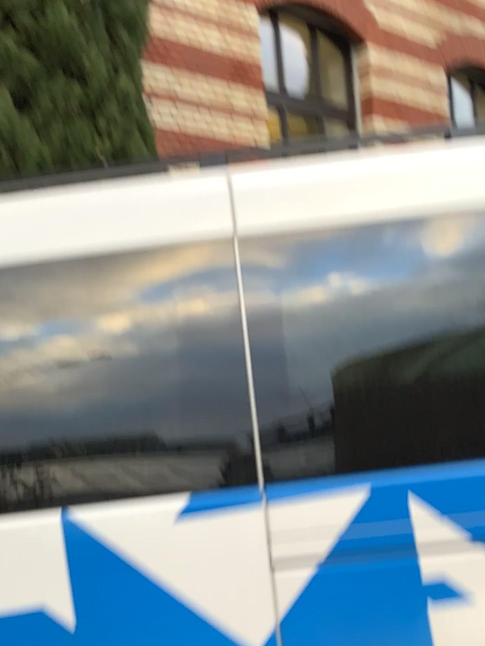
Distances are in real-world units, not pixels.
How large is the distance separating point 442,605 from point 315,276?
720 mm

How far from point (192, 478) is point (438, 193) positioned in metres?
0.83

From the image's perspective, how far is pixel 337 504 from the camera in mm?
1551

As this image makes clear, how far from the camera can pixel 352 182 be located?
181 centimetres

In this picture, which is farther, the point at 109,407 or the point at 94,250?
the point at 94,250

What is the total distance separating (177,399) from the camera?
161cm

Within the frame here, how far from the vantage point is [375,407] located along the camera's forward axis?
5.15ft

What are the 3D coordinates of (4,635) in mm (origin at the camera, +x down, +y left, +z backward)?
(623, 474, -1539)

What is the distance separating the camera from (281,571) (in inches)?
60.5

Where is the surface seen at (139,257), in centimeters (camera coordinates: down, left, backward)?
(-14, 23, -174)

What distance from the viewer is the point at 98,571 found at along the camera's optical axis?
155 cm

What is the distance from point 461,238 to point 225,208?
52 cm

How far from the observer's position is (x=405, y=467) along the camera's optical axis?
1.57 meters

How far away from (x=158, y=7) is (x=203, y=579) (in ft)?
12.0

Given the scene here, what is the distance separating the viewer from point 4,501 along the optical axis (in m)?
1.59

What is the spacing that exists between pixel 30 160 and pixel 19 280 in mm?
2352

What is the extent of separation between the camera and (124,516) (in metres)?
1.56

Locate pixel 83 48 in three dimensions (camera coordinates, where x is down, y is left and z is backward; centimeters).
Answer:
(-137, 80, -403)

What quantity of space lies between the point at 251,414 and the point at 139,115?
9.66 ft
